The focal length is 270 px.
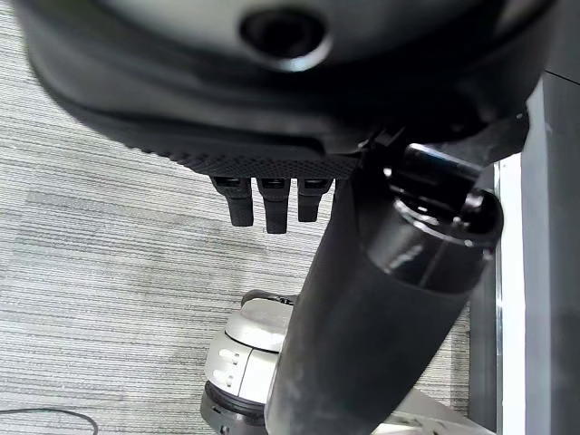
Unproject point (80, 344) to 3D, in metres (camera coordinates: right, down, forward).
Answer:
(-0.399, 0.208, 0.486)

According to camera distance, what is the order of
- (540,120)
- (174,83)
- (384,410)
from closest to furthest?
(174,83) < (384,410) < (540,120)

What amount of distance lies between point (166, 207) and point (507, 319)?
2.239 feet

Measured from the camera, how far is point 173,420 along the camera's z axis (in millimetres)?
504

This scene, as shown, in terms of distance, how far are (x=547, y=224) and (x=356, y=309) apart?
669 mm

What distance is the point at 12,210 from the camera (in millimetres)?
487

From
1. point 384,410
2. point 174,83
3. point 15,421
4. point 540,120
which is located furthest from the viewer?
point 540,120

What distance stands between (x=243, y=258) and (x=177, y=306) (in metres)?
0.153

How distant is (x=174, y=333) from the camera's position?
52.3 cm

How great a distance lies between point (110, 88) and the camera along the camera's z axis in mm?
50

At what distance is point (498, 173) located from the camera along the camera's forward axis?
542mm

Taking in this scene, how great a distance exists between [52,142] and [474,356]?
95.3 centimetres

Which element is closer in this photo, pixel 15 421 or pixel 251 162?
pixel 251 162

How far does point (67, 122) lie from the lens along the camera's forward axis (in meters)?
0.529

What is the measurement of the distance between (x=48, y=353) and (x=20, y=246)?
197 millimetres

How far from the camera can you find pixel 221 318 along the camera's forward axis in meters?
0.546

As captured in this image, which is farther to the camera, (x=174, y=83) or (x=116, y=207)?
(x=116, y=207)

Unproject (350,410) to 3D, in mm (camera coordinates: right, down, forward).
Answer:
(12, 49, 74)

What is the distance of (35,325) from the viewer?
47.4cm

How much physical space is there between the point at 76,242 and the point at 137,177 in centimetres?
16.0

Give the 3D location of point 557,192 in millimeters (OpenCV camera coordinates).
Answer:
(515, -72, 558)

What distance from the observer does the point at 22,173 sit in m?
0.499

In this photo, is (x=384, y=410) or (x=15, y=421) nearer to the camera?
(x=384, y=410)
